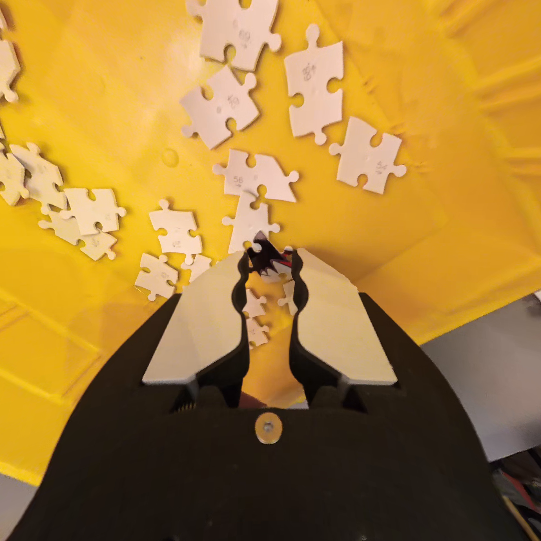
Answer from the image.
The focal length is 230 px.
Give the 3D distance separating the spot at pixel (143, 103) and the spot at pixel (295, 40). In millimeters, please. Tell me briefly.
That's roughly 76 millimetres.

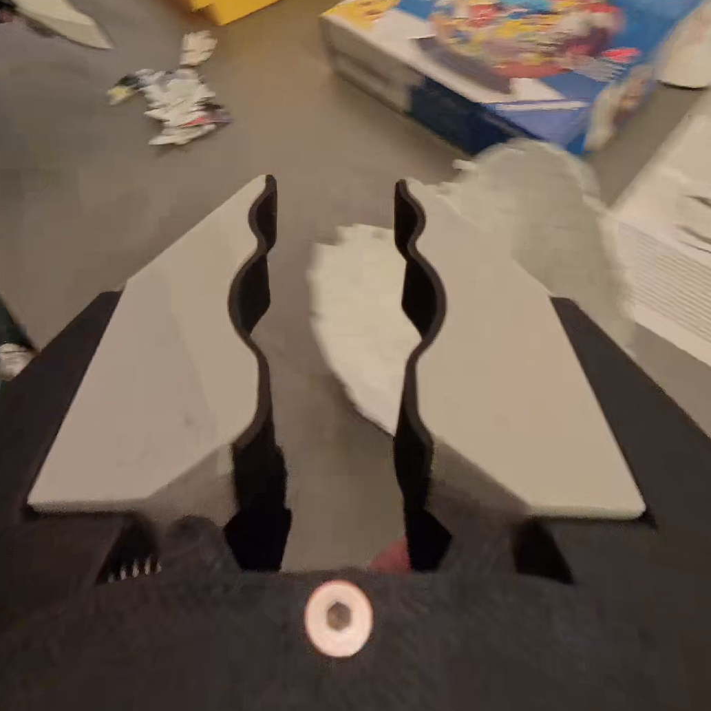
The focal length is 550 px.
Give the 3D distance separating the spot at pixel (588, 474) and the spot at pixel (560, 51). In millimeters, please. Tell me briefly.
That's roughly 336 millimetres.

